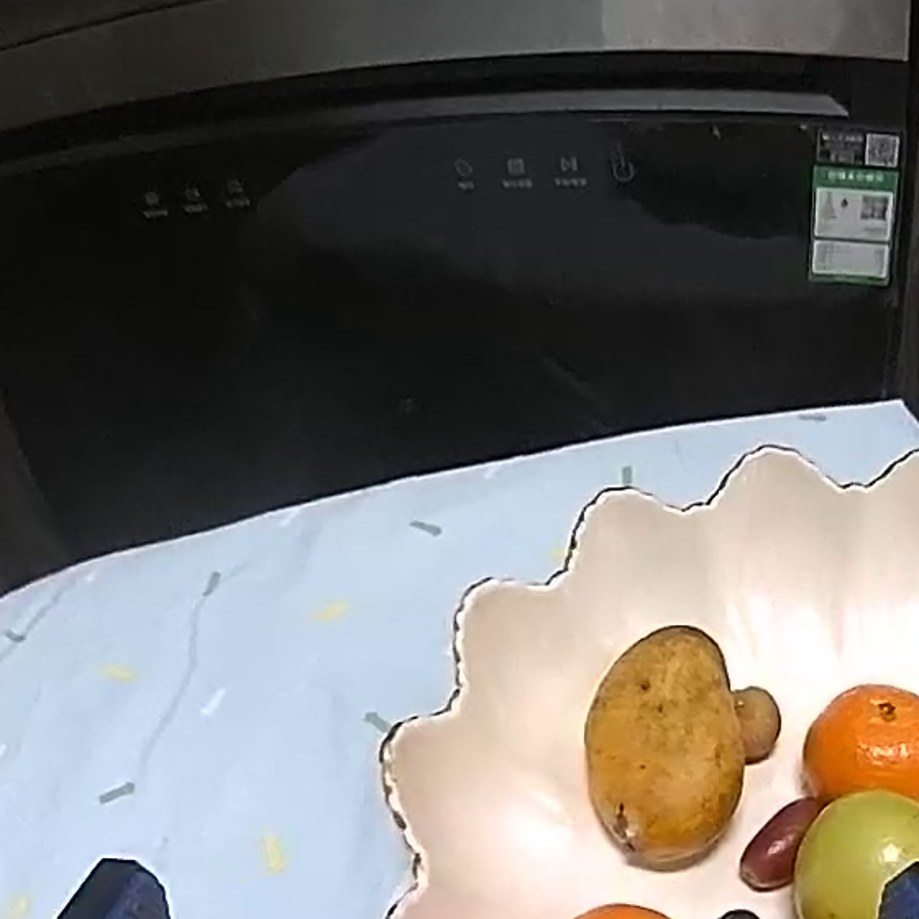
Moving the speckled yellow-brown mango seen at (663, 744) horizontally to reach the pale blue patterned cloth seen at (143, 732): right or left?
left
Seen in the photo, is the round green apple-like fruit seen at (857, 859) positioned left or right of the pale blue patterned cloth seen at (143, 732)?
right
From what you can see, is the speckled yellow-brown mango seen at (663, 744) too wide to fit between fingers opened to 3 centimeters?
Yes.
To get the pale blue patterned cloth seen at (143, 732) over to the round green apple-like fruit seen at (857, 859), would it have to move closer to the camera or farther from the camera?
closer
